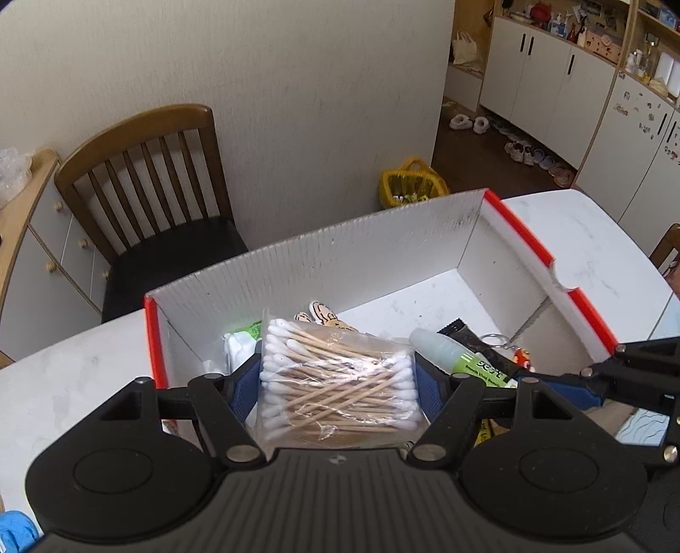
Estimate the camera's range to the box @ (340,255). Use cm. The camera is 23.8 centimetres from the box @ (340,255).
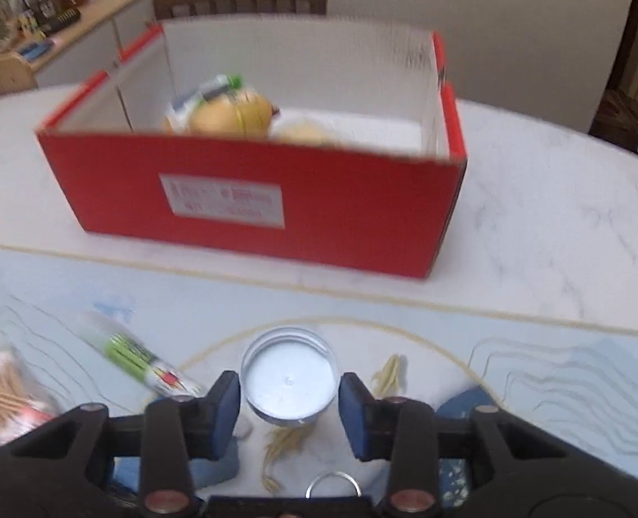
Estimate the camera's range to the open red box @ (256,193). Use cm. The camera is 24.8 centimetres from the open red box @ (256,193).
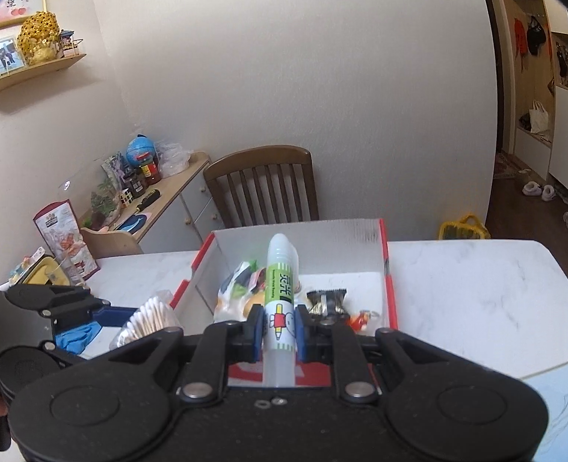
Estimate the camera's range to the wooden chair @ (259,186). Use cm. The camera is 117.8 centimetres from the wooden chair @ (259,186).
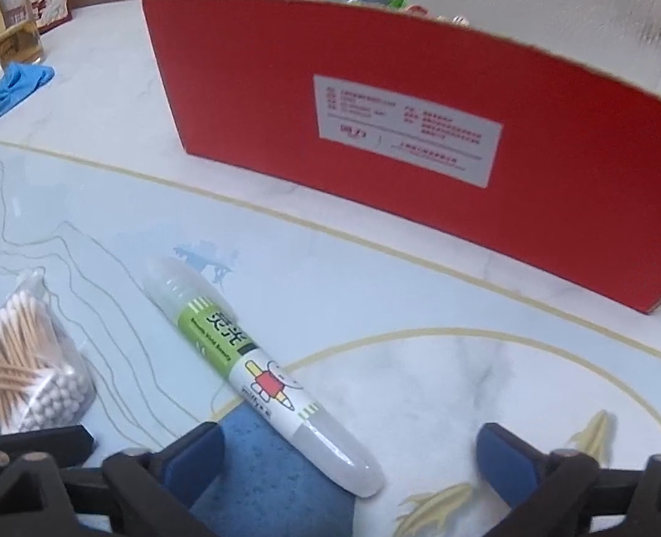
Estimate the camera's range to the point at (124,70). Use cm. The camera is 37.4 centimetres from the point at (124,70).
